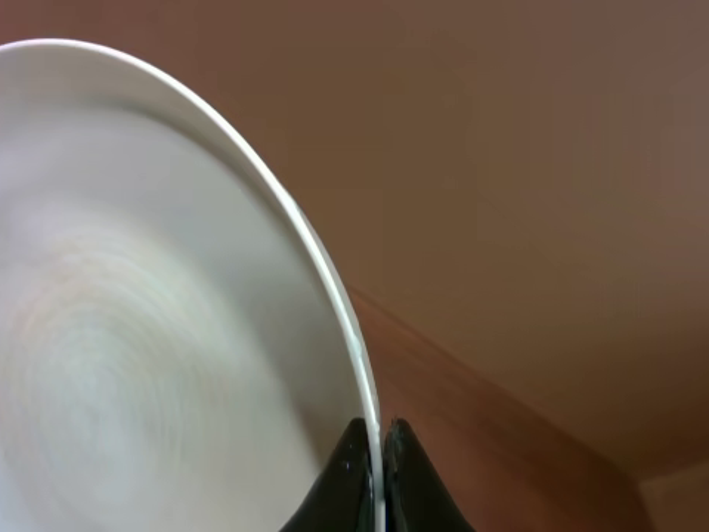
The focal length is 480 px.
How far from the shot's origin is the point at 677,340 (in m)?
0.597

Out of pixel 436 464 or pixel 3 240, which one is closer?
pixel 3 240

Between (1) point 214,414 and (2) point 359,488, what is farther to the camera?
(1) point 214,414

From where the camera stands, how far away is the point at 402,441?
79mm

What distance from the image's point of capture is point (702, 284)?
533 millimetres

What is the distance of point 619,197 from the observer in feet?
1.548

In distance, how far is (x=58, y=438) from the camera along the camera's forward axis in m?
0.140

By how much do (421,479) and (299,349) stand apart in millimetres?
49

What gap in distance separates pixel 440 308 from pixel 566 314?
0.157 metres

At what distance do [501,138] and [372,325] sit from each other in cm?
26.8

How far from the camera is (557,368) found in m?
0.659

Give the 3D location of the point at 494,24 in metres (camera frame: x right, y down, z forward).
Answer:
(0.114, -0.197, 0.383)

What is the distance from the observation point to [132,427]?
13.1 cm

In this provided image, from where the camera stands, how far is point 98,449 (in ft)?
0.444

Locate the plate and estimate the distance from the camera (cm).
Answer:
(102,296), 13.2 cm

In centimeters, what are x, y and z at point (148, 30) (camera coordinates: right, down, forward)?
(-17.6, -20.2, 41.6)

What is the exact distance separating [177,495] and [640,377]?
69.9 centimetres

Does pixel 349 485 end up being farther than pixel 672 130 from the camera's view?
No
